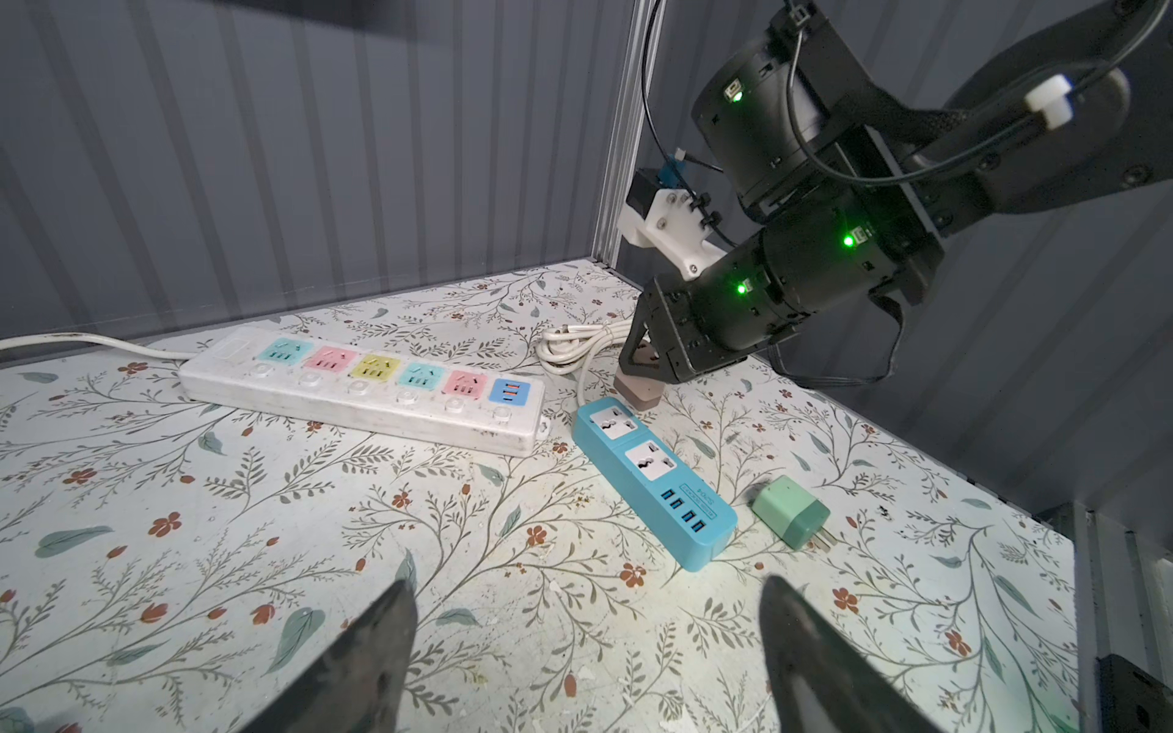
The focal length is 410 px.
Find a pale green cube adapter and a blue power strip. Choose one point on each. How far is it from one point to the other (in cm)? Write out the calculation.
Pale green cube adapter: at (792, 512), depth: about 33.4 cm
Blue power strip: at (682, 510), depth: about 31.4 cm
Difference in the image plane: about 9.4 cm
Depth difference = 33.4 - 31.4 = 2.0 cm
Total distance = sqrt(difference in the image plane^2 + depth difference^2) = sqrt(9.4^2 + 2.0^2) = 9.6 cm
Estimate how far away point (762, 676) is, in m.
0.259
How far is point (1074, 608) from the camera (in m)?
0.337
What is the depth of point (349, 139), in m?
0.476
